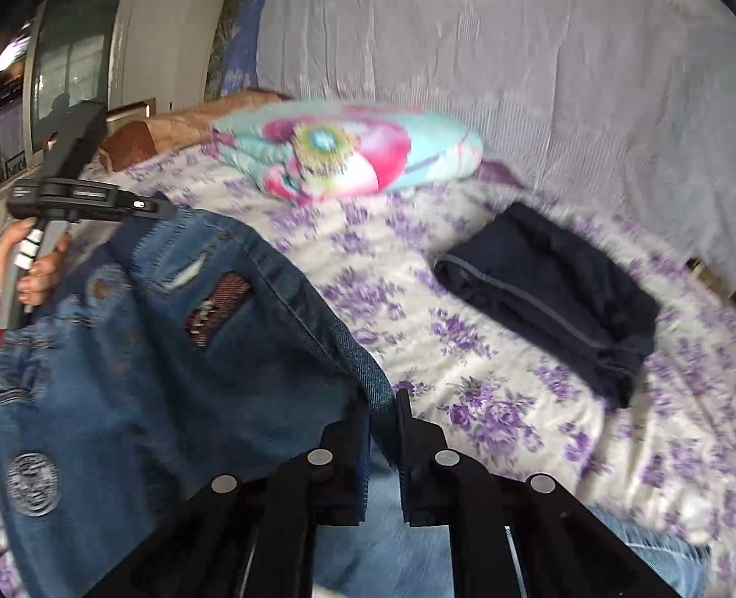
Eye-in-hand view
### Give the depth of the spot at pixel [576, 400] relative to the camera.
Estimated at 22.5 cm.

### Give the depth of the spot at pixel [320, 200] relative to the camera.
Estimated at 39.1 cm.

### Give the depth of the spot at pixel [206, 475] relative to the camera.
Estimated at 12.8 cm.

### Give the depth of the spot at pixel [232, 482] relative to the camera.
Estimated at 6.2 cm.

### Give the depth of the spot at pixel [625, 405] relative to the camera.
Estimated at 21.9 cm.

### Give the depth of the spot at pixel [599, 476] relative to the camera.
Estimated at 16.5 cm.

